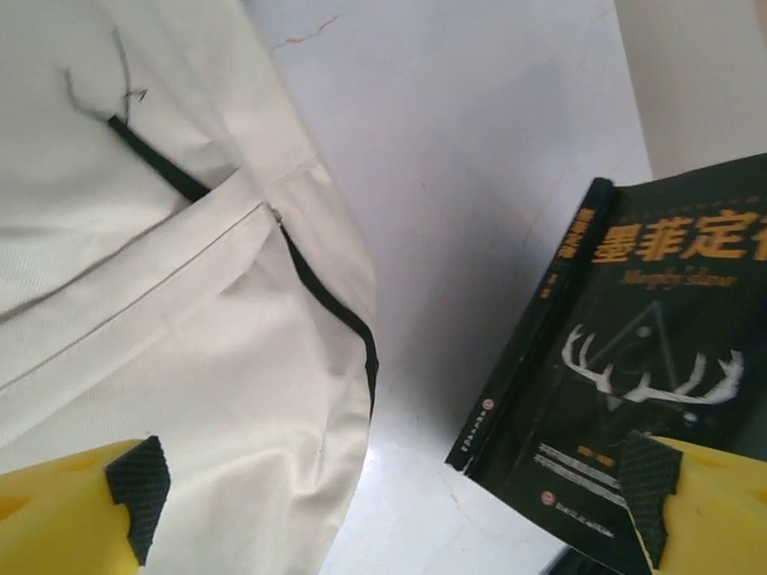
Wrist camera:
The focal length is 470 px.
Question: If the robot's leftward approach in the camera view was meant to end in line with the black book at (635, 361), which error did it make, overshot or stopped short?
Answer: overshot

Question: Rotate the picture 90 degrees anticlockwise: which edge, bottom or top, is the black book at (635, 361) now closer to?
Answer: top

